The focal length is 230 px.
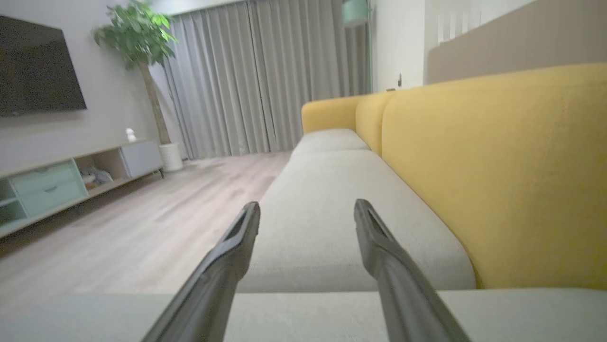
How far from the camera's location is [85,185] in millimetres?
2013

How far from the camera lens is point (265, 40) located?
3.15 meters

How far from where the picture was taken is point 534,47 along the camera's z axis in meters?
0.65

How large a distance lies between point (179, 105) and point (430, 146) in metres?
3.79

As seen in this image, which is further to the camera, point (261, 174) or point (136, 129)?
point (136, 129)

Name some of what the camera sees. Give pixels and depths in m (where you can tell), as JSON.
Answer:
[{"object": "leafy plant", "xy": [138, 38], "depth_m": 2.472}, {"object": "low cabinet", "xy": [57, 185], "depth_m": 1.650}, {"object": "dark screen", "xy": [38, 67]}]

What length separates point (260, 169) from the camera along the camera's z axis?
8.791ft

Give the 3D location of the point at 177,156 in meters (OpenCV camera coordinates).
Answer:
(-1.678, -0.450, 3.080)

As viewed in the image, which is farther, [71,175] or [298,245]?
[71,175]

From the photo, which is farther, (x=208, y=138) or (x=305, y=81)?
(x=208, y=138)

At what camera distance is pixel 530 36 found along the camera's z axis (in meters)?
0.66

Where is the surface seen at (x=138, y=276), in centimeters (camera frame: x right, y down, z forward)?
(-76.6, 39.8, 106.3)

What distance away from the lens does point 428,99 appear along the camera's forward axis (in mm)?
782

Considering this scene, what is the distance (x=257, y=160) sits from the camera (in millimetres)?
3162

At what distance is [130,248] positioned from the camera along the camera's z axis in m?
1.32

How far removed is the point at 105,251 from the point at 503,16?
84.18 inches

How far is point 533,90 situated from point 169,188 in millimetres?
2659

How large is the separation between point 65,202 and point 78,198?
0.11 m
